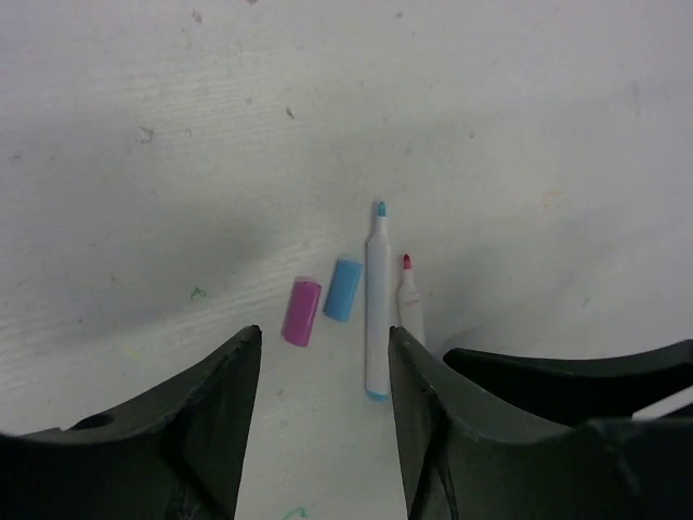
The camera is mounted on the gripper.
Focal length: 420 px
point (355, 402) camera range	24 cm
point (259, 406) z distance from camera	21 cm
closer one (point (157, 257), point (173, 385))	Point (173, 385)
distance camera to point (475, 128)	24 cm
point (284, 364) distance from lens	21 cm
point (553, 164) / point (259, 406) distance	23 cm
